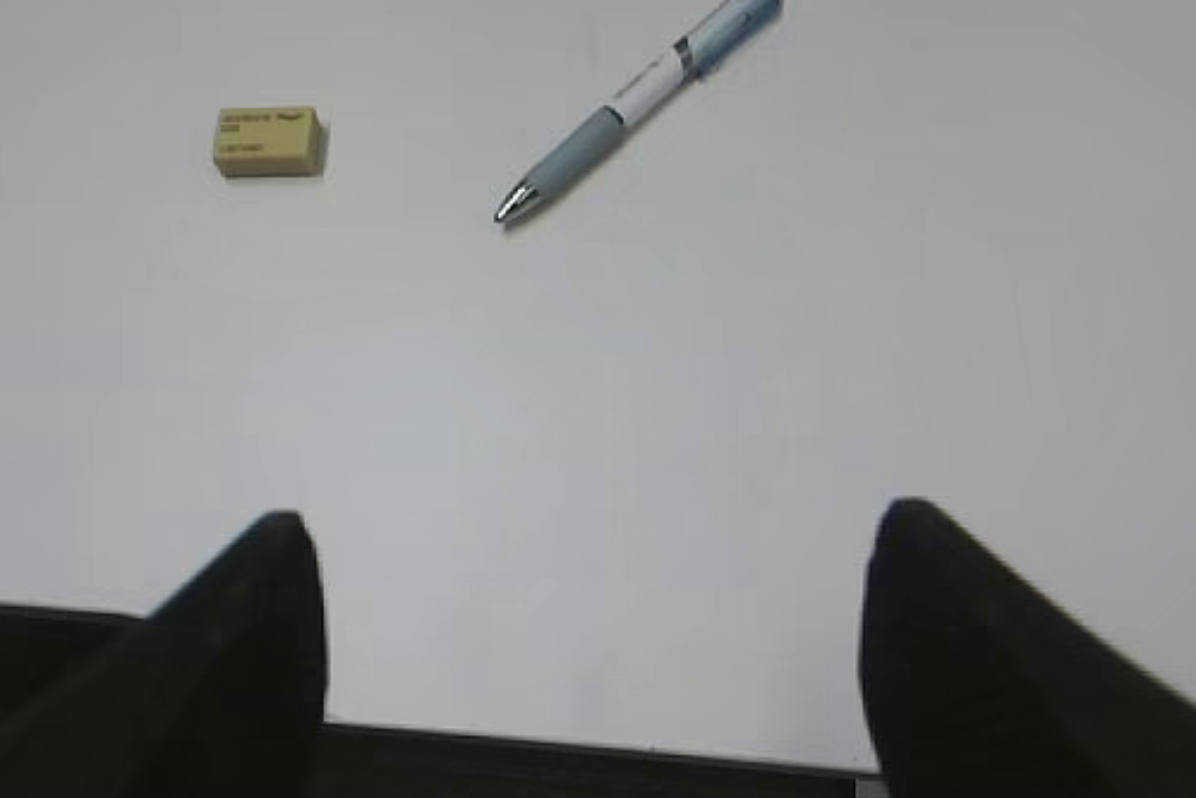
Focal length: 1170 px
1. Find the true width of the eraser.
About 2.3 cm
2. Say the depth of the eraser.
About 38.6 cm
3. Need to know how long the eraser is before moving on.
About 3.6 cm
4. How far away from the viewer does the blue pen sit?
About 38.9 cm
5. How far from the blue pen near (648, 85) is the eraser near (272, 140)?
About 12.5 cm
